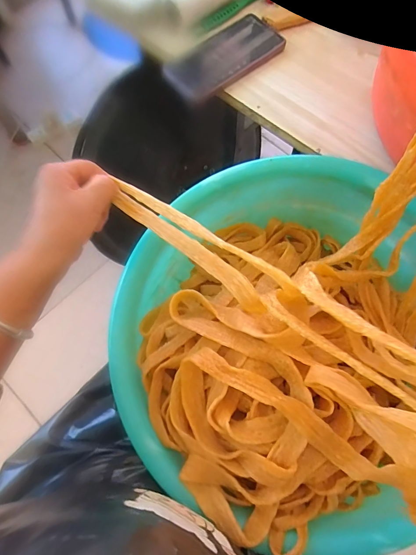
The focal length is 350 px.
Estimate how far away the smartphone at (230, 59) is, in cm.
46.7
